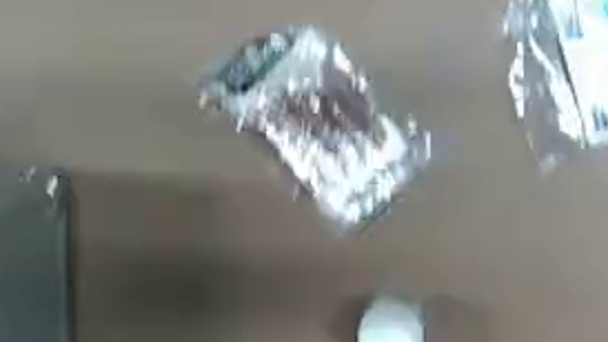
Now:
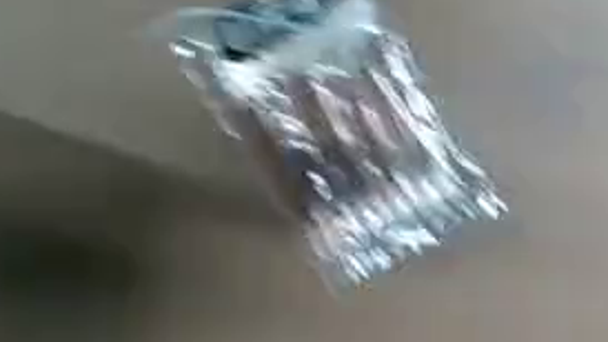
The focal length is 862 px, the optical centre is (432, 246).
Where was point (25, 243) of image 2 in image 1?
[124, 261]
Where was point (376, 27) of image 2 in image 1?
[326, 46]
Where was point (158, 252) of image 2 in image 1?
[217, 244]
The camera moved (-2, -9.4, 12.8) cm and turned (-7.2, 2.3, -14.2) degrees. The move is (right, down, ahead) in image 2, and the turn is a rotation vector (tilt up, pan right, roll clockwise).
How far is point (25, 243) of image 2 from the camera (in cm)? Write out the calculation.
In image 1: (124, 261)
Lens distortion: small
With the camera's turn undone = (124, 261) rotated by (7.2, -2.3, 14.2) degrees = (100, 70)
Shift in y = 70 - 243 = -173 px
Pixels from centre = 70 - 246 = -176 px
Depth = (focal length * move down - pixels from centre * move ahead) / shift = (862 * (-9.4) - (-176) * 12.8) / (-173) = (-8102.8 - (-2252.8)) / (-173) = -5850 / (-173) = 33.8 cm
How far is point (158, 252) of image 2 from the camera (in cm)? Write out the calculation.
In image 1: (217, 244)
Lens distortion: small
With the camera's turn undone = (217, 244) rotated by (7.2, -2.3, 14.2) degrees = (198, 77)
Shift in y = 77 - 252 = -175 px
Pixels from centre = 77 - 246 = -169 px
Depth = (focal length * move down - pixels from centre * move ahead) / shift = (862 * (-9.4) - (-169) * 12.8) / (-175) = (-8102.8 - (-2163.2)) / (-175) = -5939.6 / (-175) = 33.9 cm
